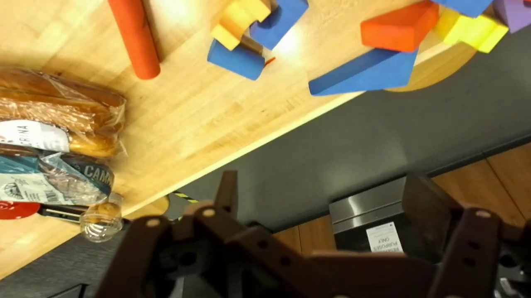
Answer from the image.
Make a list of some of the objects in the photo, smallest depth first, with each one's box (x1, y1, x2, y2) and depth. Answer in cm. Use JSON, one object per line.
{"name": "orange cylinder", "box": [108, 0, 161, 79], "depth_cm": 37.7}
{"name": "yellow wooden block", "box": [211, 0, 271, 50], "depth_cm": 39.0}
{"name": "red wooden block", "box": [361, 0, 439, 52], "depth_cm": 39.3}
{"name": "blue wooden block", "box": [250, 0, 309, 50], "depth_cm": 39.3}
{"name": "yellow wooden block", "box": [435, 9, 508, 53], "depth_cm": 41.3}
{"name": "packaged bread", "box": [0, 67, 126, 159], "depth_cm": 42.5}
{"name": "blue wooden block", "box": [207, 40, 265, 80], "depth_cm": 42.6}
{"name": "blue wooden block", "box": [309, 49, 418, 96], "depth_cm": 44.4}
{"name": "packaged bread", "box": [0, 145, 114, 205], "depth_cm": 48.4}

